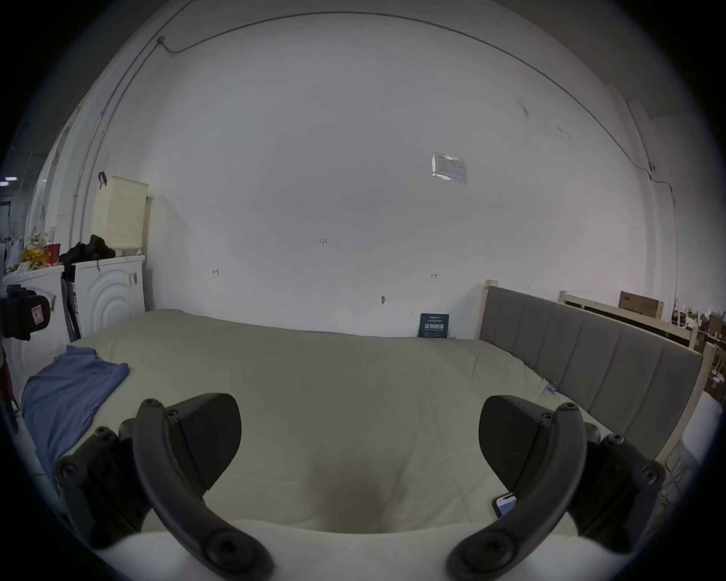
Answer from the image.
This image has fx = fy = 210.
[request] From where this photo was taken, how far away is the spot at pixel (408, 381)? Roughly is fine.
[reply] About 652 millimeters.
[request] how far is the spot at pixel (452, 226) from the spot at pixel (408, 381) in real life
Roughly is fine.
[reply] Around 862 millimeters.
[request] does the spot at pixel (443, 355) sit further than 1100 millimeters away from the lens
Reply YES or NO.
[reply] NO
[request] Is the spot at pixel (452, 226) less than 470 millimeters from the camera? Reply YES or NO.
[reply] NO
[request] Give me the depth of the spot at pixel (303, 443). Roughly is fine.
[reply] 370 millimeters, roughly.
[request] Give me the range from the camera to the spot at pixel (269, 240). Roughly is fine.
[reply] Looks like 1056 millimeters.
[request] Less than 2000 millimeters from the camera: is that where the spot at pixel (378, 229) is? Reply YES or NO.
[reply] YES
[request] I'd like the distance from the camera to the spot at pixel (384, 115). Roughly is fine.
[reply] Roughly 972 millimeters.
